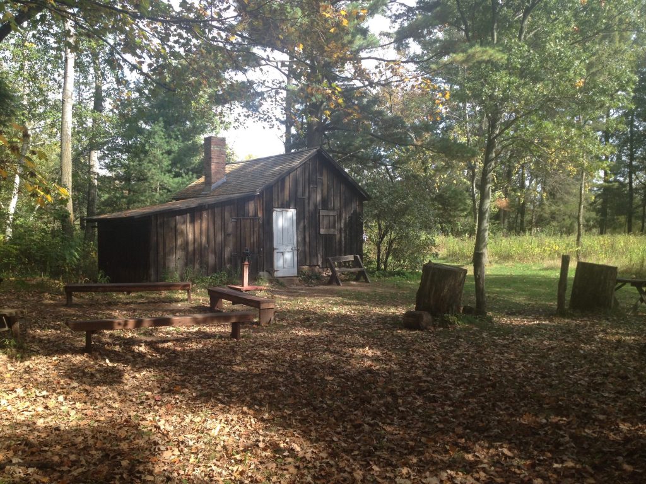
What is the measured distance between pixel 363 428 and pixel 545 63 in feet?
42.1

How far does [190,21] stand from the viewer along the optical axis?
7176 mm

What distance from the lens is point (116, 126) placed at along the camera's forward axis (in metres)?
25.4

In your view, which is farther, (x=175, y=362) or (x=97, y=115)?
(x=97, y=115)

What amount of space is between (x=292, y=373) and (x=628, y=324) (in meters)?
6.84

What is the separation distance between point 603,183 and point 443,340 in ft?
100

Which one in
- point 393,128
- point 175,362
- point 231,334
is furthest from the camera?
point 393,128

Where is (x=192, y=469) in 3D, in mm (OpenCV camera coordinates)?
(-1037, 1816, 3797)

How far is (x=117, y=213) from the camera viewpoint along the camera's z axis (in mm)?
16891

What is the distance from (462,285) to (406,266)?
38.2 ft

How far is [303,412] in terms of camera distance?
16.5ft

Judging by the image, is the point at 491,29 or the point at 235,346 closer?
the point at 235,346

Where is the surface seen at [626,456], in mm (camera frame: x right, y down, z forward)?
(2397, 1699, 3771)

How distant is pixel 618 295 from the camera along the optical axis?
1362 centimetres

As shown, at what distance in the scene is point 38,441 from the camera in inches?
158

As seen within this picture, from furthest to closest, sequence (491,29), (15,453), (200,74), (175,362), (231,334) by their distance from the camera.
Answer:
(491,29), (200,74), (231,334), (175,362), (15,453)

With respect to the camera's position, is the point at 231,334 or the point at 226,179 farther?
the point at 226,179

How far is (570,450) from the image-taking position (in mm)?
3980

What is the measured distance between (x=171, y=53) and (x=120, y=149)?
19.6 meters

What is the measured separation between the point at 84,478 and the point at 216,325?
539cm

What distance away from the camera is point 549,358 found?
6.74 meters

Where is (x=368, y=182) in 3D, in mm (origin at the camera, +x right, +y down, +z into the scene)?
(1970, -2603, 20828)

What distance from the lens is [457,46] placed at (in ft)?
57.6
